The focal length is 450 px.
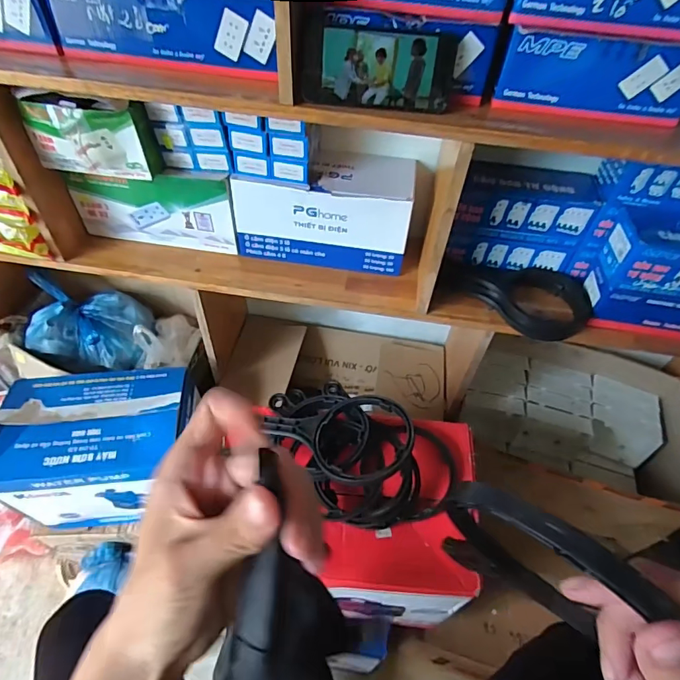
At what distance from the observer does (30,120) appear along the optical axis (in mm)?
618

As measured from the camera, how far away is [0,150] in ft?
2.019

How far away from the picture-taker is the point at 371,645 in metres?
0.710

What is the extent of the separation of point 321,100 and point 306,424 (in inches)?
15.87

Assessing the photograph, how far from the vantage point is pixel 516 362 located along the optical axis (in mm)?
1001

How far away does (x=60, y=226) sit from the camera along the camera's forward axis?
2.426 feet

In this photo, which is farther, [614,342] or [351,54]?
[614,342]

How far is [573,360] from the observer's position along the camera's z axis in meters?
1.006

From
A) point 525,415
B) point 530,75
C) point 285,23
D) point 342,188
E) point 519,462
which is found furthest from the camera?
point 525,415

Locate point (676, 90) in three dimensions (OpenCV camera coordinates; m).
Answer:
(0.373, -0.277, 0.500)

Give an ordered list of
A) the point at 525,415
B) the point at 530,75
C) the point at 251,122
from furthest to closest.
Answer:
the point at 525,415 → the point at 251,122 → the point at 530,75

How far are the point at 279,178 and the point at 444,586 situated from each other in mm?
602

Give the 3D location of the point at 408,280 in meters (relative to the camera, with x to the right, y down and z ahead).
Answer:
(0.119, -0.104, 0.783)

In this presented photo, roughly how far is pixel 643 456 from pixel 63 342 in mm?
1234

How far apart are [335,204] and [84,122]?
358 millimetres

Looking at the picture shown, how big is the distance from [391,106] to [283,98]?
0.125 meters

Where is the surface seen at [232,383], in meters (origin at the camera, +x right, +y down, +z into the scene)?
(-0.229, 0.092, 0.961)

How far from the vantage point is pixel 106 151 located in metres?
0.643

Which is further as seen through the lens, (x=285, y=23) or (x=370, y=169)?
(x=370, y=169)

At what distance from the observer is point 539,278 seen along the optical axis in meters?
0.769

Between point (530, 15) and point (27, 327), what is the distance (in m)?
1.028

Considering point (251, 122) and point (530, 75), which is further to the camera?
point (251, 122)

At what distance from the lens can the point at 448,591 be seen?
54.1 cm
